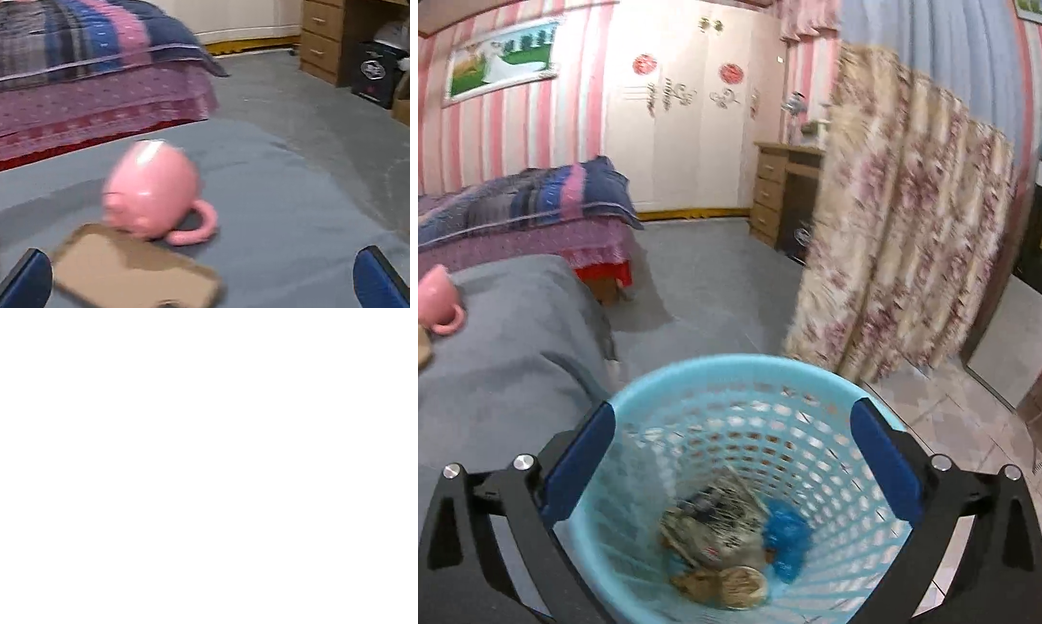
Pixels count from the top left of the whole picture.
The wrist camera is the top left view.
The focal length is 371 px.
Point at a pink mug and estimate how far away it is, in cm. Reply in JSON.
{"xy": [151, 195], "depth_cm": 30.6}
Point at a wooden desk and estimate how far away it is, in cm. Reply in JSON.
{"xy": [343, 6], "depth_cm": 180.5}
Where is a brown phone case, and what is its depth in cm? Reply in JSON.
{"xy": [134, 282], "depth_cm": 28.3}
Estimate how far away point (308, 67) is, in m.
2.244
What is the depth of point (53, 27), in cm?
108.0
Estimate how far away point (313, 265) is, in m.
0.290
